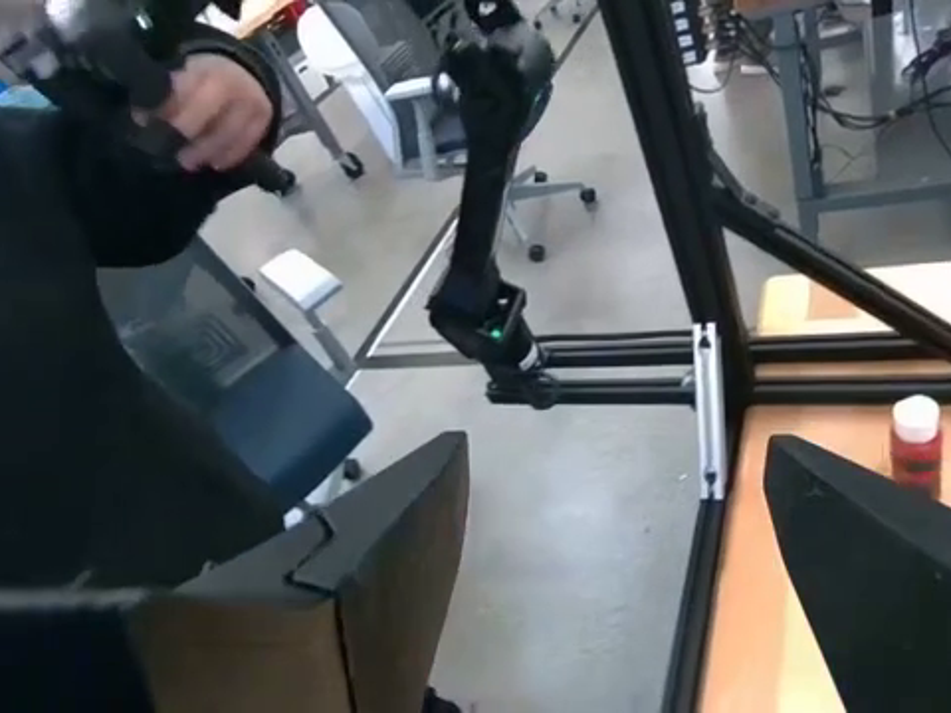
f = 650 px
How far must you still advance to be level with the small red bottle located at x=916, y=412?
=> Still 29.8 cm.
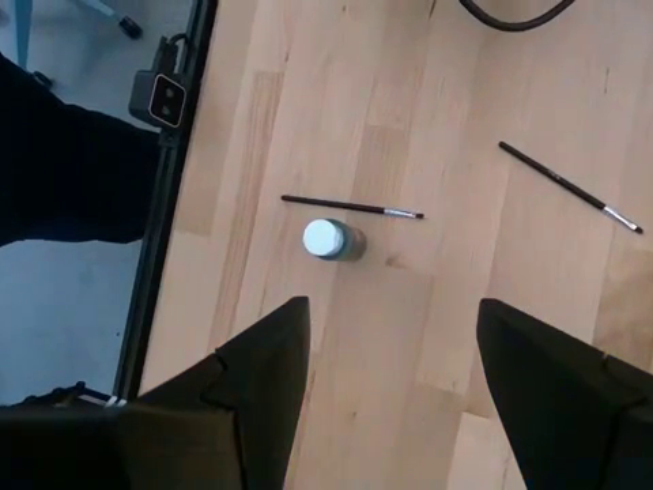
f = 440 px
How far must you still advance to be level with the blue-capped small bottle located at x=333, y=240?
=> Still 21.4 cm.
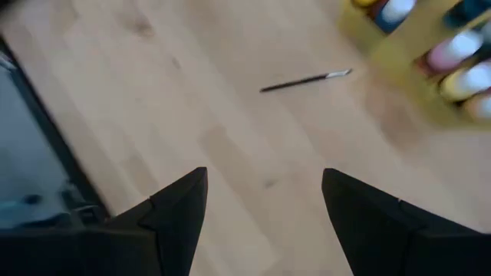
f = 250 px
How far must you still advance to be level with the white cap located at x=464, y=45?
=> Still 19.4 cm.
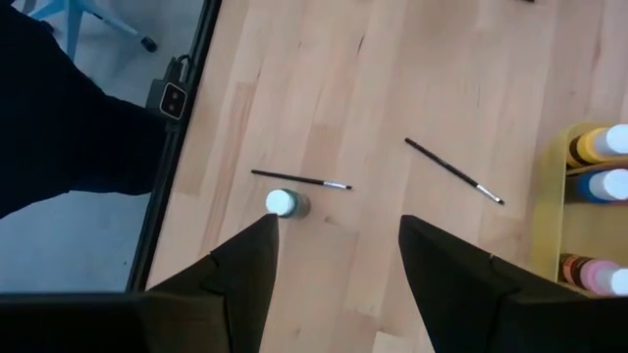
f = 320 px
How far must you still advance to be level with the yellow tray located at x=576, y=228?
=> Still 22.5 cm.
